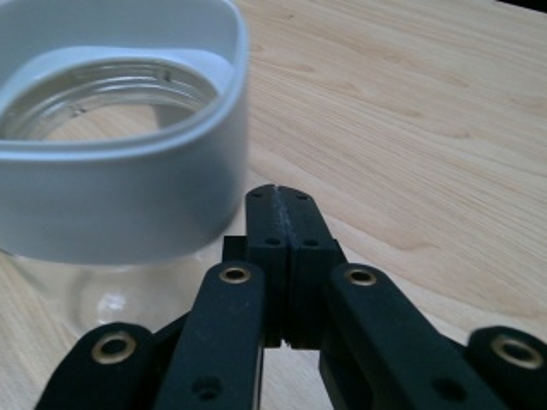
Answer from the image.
From where the camera stands, is point (441, 115) or point (19, 366) closer? Point (19, 366) is closer to the camera.
what is distance of point (260, 178) to the camera Roughly 8.2 inches.
is point (281, 67) closer than 16 inches to the camera
(Y/N) Y
